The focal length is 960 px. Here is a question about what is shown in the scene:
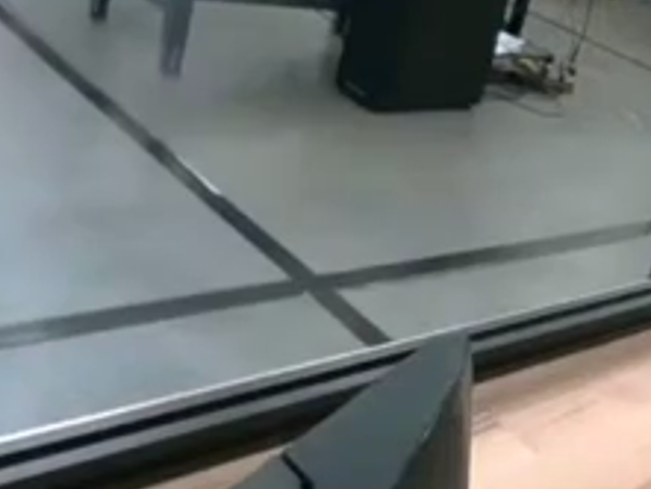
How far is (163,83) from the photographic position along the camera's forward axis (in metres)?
3.362

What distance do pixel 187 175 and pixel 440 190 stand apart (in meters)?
0.759

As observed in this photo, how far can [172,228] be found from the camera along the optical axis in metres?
2.473

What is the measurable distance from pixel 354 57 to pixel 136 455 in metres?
3.312

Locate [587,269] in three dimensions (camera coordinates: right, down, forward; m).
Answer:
(0.749, 0.073, 2.659)

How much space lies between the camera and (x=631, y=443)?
1.351 ft

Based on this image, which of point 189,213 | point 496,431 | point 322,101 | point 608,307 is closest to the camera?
point 496,431

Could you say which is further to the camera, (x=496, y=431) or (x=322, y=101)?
(x=322, y=101)

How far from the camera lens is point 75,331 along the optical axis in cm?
200.9

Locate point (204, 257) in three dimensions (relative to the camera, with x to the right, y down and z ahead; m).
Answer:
(-0.266, 0.030, 2.362)

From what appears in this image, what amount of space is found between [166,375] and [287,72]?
2031mm

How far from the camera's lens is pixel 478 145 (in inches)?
134.93

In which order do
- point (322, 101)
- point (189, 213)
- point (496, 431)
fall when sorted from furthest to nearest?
point (322, 101) > point (189, 213) > point (496, 431)

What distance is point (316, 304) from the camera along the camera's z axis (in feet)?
7.360

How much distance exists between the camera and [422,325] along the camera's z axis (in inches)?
87.56

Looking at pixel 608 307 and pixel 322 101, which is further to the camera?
pixel 322 101

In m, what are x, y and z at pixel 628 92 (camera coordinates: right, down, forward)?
(1.497, -0.754, 4.540)

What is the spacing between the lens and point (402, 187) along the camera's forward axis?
2957 millimetres

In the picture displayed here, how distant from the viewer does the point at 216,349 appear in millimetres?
2026

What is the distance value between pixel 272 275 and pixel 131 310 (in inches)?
14.33

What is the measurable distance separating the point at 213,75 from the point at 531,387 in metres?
3.188

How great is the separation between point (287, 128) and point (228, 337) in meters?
1.275
